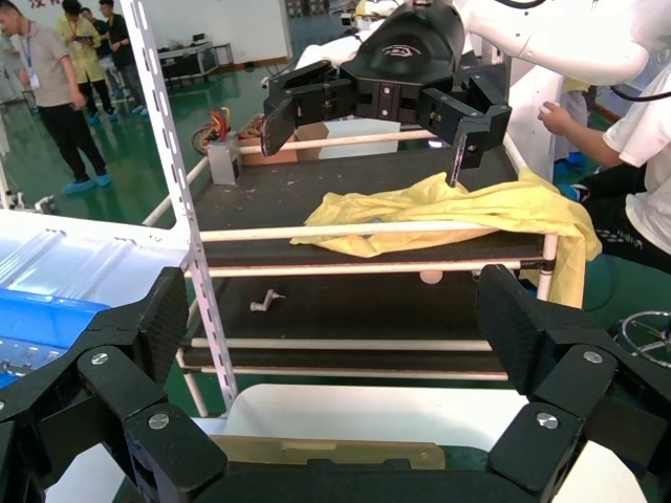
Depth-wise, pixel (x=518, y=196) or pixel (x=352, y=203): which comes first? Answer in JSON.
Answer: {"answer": "pixel (x=518, y=196)"}
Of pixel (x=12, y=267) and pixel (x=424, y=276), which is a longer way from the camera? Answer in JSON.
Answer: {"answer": "pixel (x=424, y=276)"}
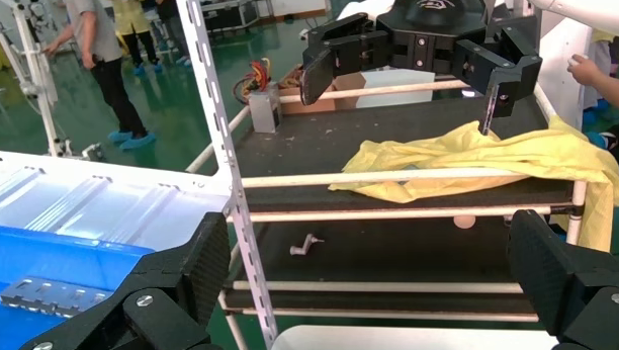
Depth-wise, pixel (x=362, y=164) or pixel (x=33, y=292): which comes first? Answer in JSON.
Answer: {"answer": "pixel (x=33, y=292)"}
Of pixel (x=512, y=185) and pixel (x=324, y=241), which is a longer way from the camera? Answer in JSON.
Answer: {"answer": "pixel (x=324, y=241)"}
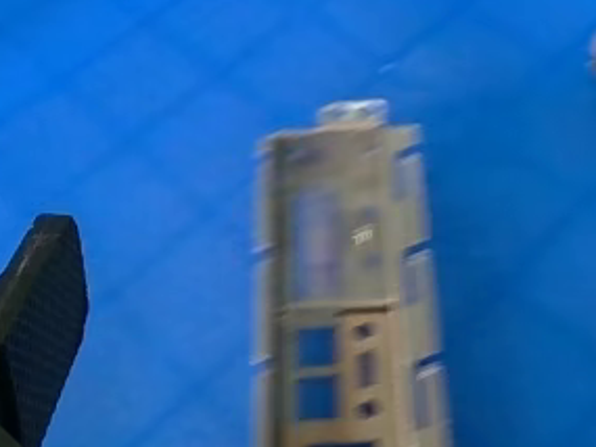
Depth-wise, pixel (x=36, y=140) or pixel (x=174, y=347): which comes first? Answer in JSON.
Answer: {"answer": "pixel (x=174, y=347)"}
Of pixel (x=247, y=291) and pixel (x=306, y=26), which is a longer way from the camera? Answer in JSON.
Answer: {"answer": "pixel (x=306, y=26)"}
